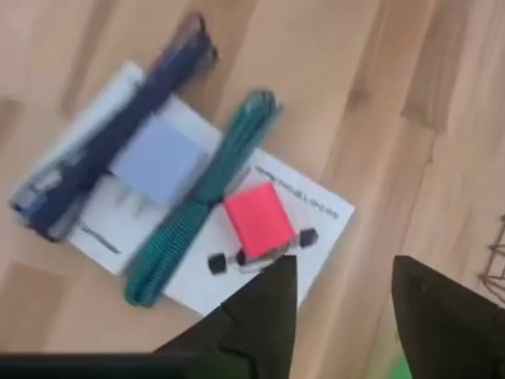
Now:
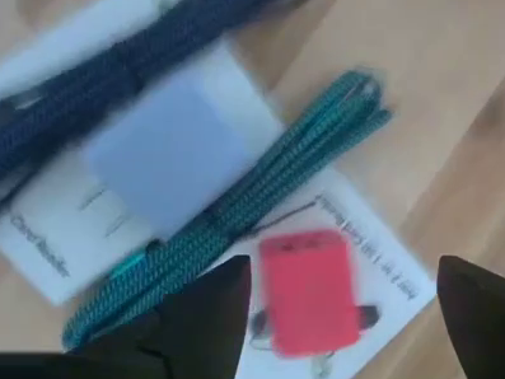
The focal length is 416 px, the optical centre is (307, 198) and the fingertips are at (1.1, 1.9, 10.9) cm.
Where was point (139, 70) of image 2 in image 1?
[129, 129]
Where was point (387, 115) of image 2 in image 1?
[282, 109]
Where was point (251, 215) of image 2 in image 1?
[217, 189]
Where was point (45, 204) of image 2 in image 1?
[96, 211]
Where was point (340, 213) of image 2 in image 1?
[271, 174]
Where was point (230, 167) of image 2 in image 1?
[198, 165]
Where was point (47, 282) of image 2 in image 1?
[108, 261]
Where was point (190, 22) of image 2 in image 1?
[152, 91]
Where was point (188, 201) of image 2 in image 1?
[179, 190]
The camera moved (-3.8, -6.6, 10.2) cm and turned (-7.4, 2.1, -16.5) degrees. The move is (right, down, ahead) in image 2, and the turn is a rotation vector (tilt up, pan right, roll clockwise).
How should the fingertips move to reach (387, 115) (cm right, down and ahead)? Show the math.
Match in image 1: (282, 109)
Lens distortion: small
Without the rotation = (282, 109) rotated by (7.4, -2.1, 16.5) degrees = (301, 46)
Disparity in x = 301 - 387 = -86 px
Pixels from centre = 301 - 307 = -6 px
Depth = (focal length × move right - pixels from centre × move ahead) / disparity = (416 × (-3.8) - (-6) × 10.2) / (-86) = (-1580.8 - (-61.2)) / (-86) = -1519.6 / (-86) = 17.7 cm
Right of the camera = (x - centre x) × depth / focal length = (387 - 307) × 17.7 / 416 = 3.4 cm
Down from the camera = (y - centre y) × depth / focal length = (115 - 198) × 17.7 / 416 = -3.5 cm
Offset = (right, down, depth) - fingertips = (3.4, -3.5, 17.7) - (1.1, 1.9, 10.9) = (2.3, -5.4, 6.8) cm
Is that point where the fingertips would close? no
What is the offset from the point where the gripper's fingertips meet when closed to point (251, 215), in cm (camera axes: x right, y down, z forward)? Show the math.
Match in image 1: (217, 189)
Lens distortion: small
Without the rotation = (217, 189) rotated by (7.4, -2.1, 16.5) degrees = (214, 107)
Disparity in y = 107 - 215 = -108 px
Pixels from centre = 107 - 198 = -91 px
Depth = (focal length × move down - pixels from centre × move ahead) / disparity = (416 × (-6.6) - (-91) × 10.2) / (-108) = (-2745.6 - (-928.2)) / (-108) = -1817.4 / (-108) = 16.8 cm
Right of the camera = (x - centre x) × depth / focal length = (251 - 307) × 16.8 / 416 = -2.3 cm
Down from the camera = (y - centre y) × depth / focal length = (215 - 198) × 16.8 / 416 = 0.7 cm
Offset = (right, down, depth) - fingertips = (-2.3, 0.7, 16.8) - (1.1, 1.9, 10.9) = (-3.4, -1.2, 5.9) cm
Is that point where the fingertips would close? no
